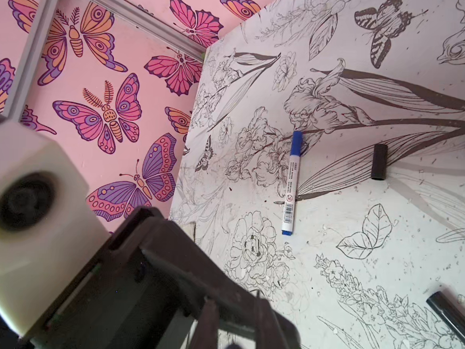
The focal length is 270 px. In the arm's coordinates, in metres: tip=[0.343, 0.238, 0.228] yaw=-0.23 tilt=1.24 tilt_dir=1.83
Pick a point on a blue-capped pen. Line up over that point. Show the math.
Blue-capped pen: pixel (290, 183)
Spot straight below the gripper: (451, 320)
Offset right in the picture ≈ -0.135 m
Offset up in the picture ≈ 0.159 m
Picture right, in the arm's axes = (cos(yaw), sin(yaw)) = (cos(-0.23), sin(-0.23)) = (0.974, -0.228)
Picture up, in the arm's axes = (-sin(yaw), cos(yaw)) = (0.228, 0.974)
Move = offset right × picture right + offset up × picture up = -0.135 × (0.974, -0.228) + 0.159 × (0.228, 0.974) = (-0.095, 0.186) m
Target = tip + move = (0.343, 0.238) + (-0.095, 0.186) = (0.248, 0.424) m
Distance to move = √((-0.095)² + 0.186²) = 0.209 m
Lined up before moving (within 0.02 m)? 0.209 ≥ 0.02, so no
